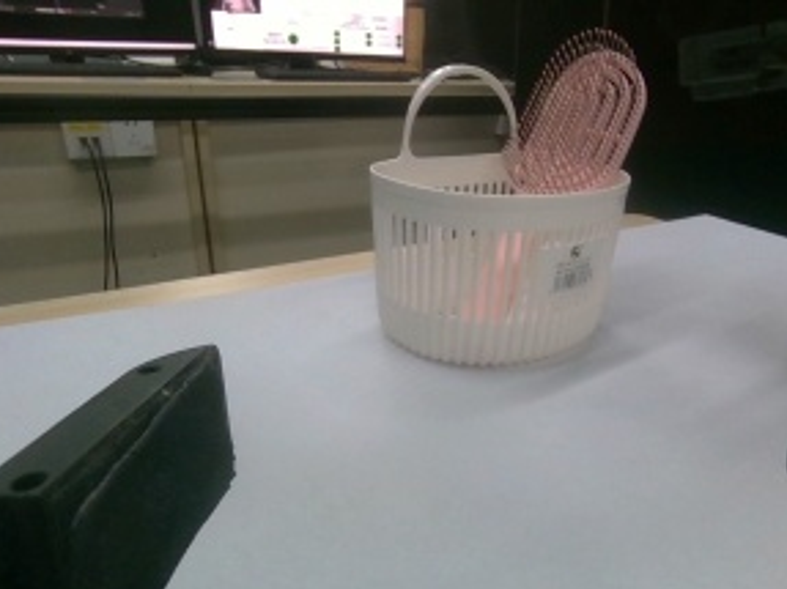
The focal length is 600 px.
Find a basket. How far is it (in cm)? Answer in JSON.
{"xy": [494, 253], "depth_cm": 30.5}
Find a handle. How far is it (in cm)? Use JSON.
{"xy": [459, 69], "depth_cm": 36.1}
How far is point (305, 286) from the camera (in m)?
0.432
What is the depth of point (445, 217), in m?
0.299
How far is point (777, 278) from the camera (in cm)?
50.2
